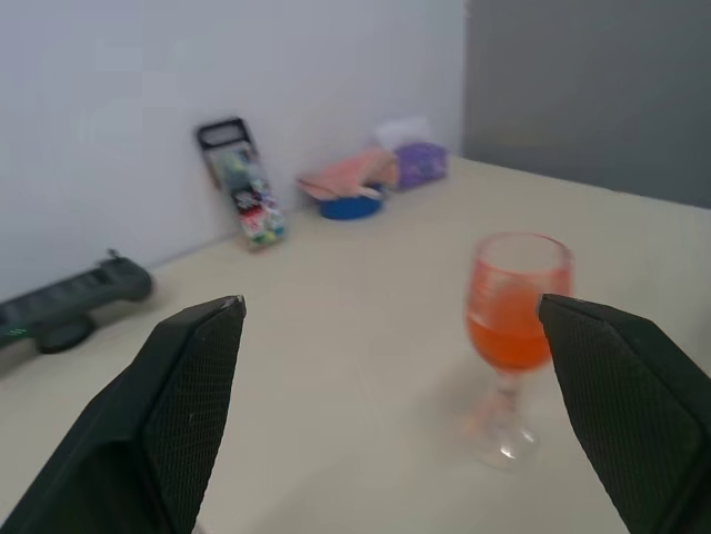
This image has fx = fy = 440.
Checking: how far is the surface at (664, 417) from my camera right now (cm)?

6.4 centimeters

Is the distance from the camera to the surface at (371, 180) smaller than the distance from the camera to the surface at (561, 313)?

no

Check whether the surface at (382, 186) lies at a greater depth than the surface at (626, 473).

yes

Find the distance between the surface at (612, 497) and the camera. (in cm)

7.6 centimeters

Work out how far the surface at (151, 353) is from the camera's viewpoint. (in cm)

7.2 centimeters

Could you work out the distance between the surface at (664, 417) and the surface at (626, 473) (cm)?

1.5 centimeters

